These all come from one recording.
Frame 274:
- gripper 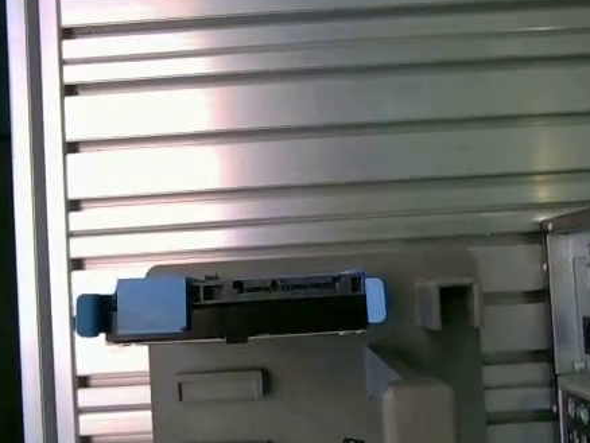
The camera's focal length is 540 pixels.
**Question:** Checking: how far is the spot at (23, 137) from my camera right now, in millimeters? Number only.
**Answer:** 371

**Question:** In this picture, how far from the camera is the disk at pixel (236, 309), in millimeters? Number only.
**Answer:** 201

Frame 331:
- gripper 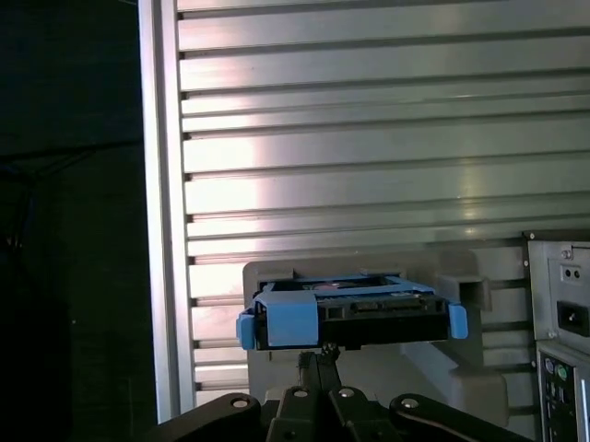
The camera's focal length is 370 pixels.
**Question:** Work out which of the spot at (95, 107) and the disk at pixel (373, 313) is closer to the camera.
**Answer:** disk at pixel (373, 313)

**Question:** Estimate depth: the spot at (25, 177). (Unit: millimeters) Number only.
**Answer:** 1072

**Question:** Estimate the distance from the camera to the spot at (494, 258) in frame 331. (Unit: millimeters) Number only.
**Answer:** 343

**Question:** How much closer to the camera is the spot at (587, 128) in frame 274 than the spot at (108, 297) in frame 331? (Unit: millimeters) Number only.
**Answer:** 762

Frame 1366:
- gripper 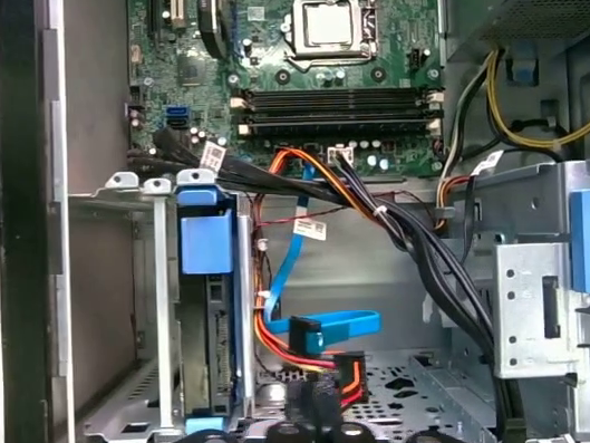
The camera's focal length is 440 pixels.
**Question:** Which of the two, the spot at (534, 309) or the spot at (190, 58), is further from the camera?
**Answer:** spot at (190, 58)

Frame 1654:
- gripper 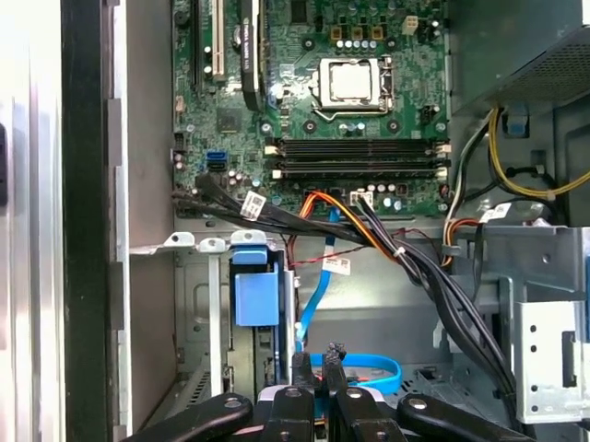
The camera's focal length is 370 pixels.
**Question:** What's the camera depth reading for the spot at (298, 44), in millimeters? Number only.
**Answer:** 324

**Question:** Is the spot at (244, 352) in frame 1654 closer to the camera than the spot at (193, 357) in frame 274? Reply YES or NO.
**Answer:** YES

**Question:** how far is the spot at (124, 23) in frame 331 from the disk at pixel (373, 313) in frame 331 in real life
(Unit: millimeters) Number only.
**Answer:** 1349

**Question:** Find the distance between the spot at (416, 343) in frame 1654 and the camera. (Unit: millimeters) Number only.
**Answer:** 343

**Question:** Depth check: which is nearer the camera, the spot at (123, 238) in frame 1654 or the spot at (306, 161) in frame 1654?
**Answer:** spot at (123, 238) in frame 1654

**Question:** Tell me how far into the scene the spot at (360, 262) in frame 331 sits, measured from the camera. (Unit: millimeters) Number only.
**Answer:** 342

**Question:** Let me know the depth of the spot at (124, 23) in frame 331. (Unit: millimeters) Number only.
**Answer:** 1175

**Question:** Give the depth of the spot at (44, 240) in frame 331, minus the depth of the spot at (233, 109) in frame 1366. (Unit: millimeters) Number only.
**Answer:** 803

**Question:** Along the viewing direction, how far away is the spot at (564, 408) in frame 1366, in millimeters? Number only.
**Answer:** 209

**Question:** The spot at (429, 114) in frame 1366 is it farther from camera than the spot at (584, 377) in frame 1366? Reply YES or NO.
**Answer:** YES

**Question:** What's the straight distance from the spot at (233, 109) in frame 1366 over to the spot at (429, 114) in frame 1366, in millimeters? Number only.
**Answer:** 148

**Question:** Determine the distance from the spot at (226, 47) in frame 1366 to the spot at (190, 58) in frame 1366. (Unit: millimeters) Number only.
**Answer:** 41

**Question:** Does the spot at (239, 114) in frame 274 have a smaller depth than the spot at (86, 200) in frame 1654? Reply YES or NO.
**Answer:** NO

